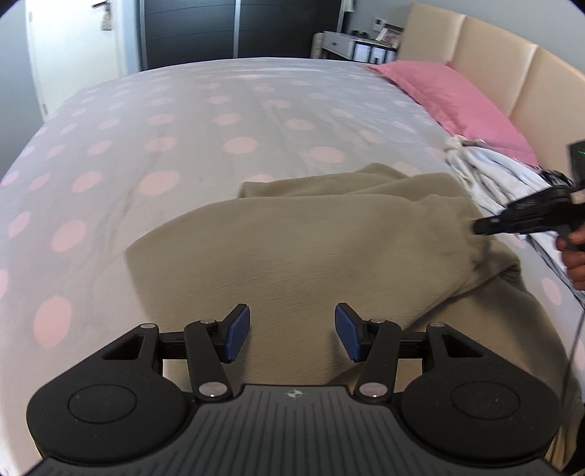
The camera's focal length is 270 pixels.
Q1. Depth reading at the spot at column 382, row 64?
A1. about 42.7 inches

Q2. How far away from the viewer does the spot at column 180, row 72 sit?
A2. about 36.3 inches

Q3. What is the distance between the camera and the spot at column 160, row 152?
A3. about 19.5 inches

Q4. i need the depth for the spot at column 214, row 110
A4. about 25.6 inches

